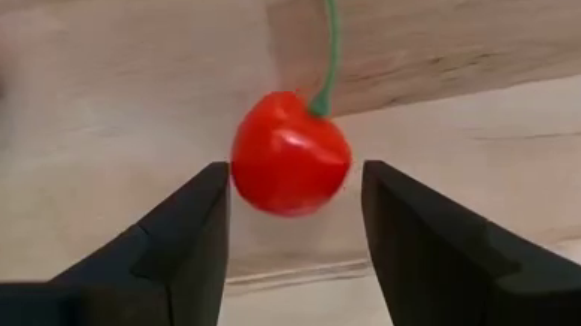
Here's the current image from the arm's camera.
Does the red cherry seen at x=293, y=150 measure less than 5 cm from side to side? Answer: yes
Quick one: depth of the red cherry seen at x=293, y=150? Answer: 99 mm
